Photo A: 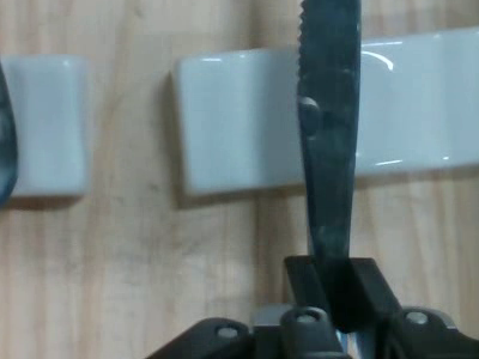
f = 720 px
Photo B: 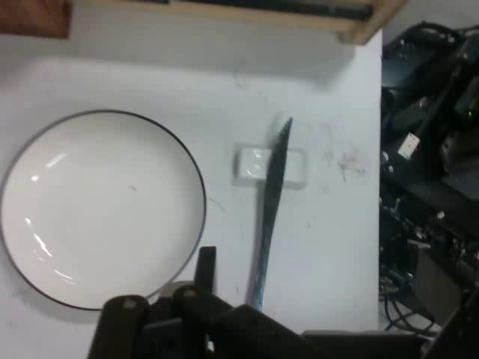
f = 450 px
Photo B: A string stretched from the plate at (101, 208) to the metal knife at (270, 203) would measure 16 cm.
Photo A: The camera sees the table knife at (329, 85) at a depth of 18 cm.
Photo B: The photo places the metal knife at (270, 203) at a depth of 44 cm.
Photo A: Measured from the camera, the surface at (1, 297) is 23 cm away.
